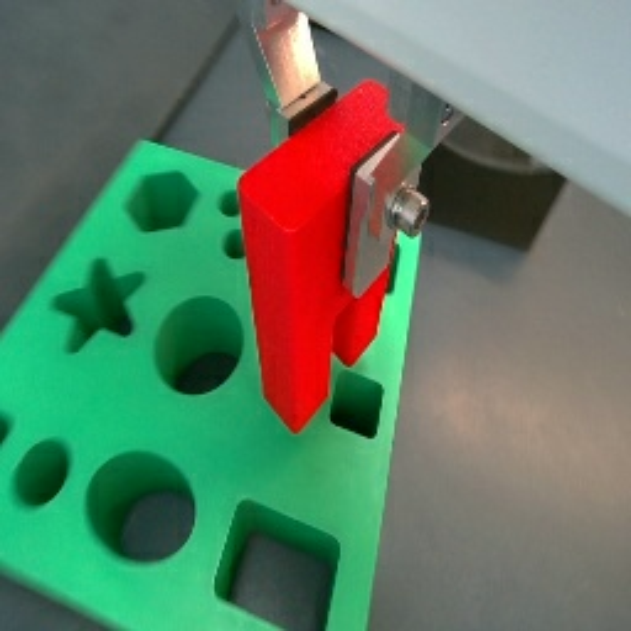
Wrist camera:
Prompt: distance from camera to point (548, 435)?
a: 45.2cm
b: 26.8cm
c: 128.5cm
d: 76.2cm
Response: b: 26.8cm

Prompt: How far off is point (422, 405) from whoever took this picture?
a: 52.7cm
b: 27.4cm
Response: b: 27.4cm

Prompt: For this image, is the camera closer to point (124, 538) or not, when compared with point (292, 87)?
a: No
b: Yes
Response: a: No

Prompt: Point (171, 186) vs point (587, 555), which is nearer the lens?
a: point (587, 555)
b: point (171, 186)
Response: a: point (587, 555)

